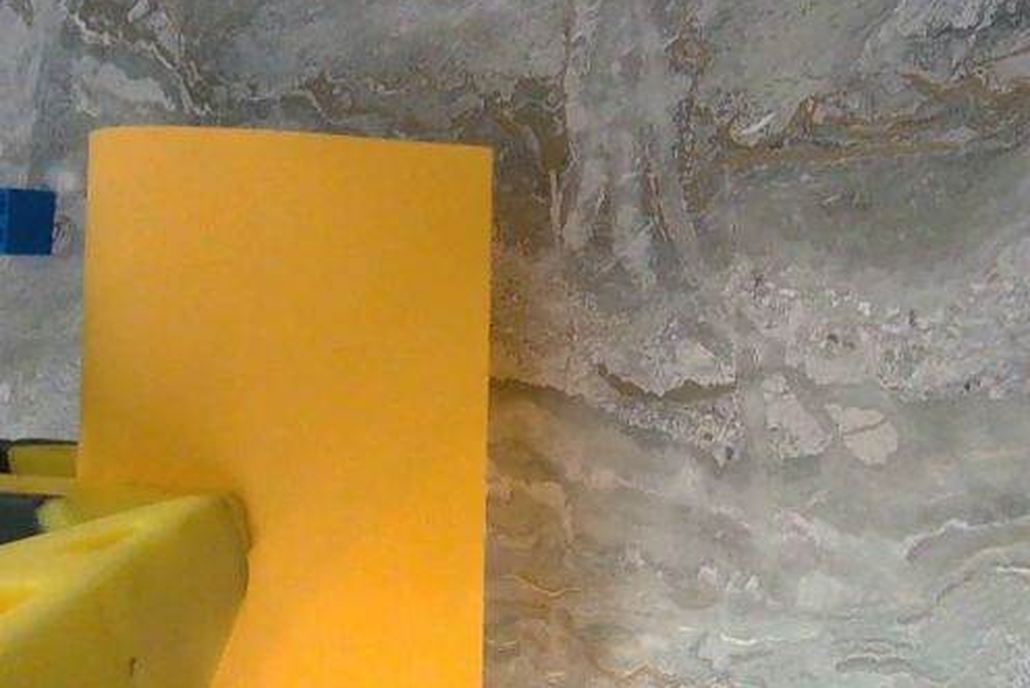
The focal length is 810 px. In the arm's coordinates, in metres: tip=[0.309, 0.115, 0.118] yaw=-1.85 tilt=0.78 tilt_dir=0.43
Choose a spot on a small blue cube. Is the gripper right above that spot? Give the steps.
Small blue cube: pixel (15, 219)
Spot straight below the gripper: (894, 429)
Error right in the picture ≈ -0.393 m
Error up in the picture ≈ 0.081 m
Picture right, in the arm's axes = (cos(yaw), sin(yaw)) = (cos(-1.85), sin(-1.85)) = (-0.276, -0.961)
Picture up, in the arm's axes = (-sin(yaw), cos(yaw)) = (0.961, -0.276)
Move = error right × picture right + error up × picture up = -0.393 × (-0.276, -0.961) + 0.081 × (0.961, -0.276) = (0.186, 0.355) m
Goal = tip + move = (0.309, 0.115) + (0.186, 0.355) = (0.495, 0.470) m
Distance to move = √(0.186² + 0.355²) = 0.401 m
Lined up (within 0.02 m)? 0.401 ≥ 0.02, so no
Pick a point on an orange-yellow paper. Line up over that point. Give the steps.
Orange-yellow paper: pixel (287, 337)
Spot straight below the gripper: (894, 429)
Error right in the picture ≈ -0.094 m
Error up in the picture ≈ 0.023 m
Picture right, in the arm's axes = (cos(yaw), sin(yaw)) = (cos(-1.85), sin(-1.85)) = (-0.276, -0.961)
Picture up, in the arm's axes = (-sin(yaw), cos(yaw)) = (0.961, -0.276)
Move = error right × picture right + error up × picture up = -0.094 × (-0.276, -0.961) + 0.023 × (0.961, -0.276) = (0.048, 0.084) m
Goal = tip + move = (0.309, 0.115) + (0.048, 0.084) = (0.357, 0.199) m
Distance to move = √(0.048² + 0.084²) = 0.097 m
Lined up before moving (within 0.02 m)? 0.097 ≥ 0.02, so no
